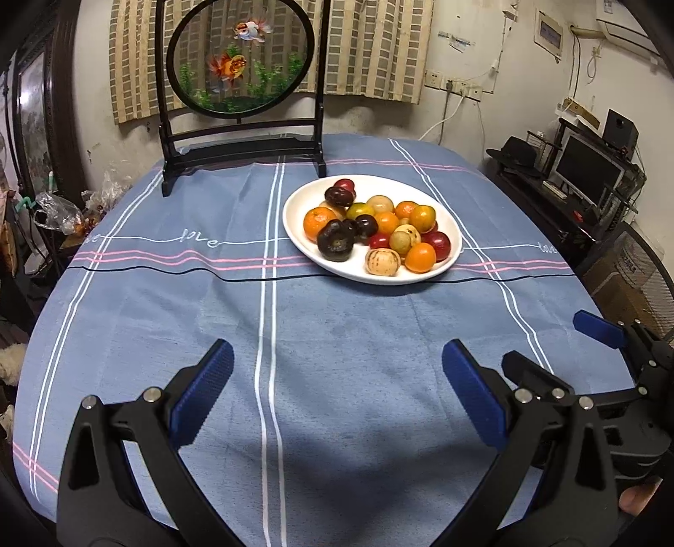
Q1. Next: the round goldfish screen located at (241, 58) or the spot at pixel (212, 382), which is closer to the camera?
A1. The spot at pixel (212, 382)

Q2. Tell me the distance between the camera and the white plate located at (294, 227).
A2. 0.339 metres

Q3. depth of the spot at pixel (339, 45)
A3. 0.740 metres

